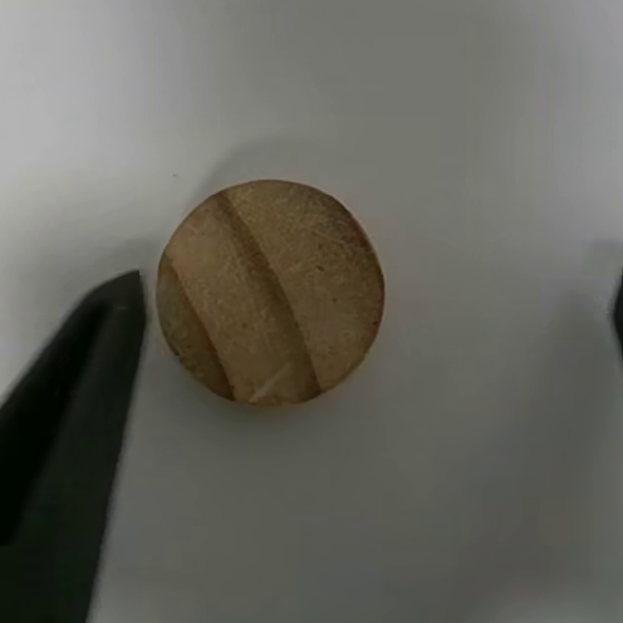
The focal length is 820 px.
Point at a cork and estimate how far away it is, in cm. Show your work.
Position in the image: (269, 285)
Edge pixels: (218, 192), (319, 394)
Apparent size = √((319 - 218)² + (394 - 192)²) = 226 px
Actual size ≈ 3.2 cm
Depth = focal length × actual size / apparent size = 820 × 3.2 / 226 = 11.6 cm
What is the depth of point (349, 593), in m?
0.134
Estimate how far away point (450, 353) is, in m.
0.136
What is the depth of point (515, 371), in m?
0.136
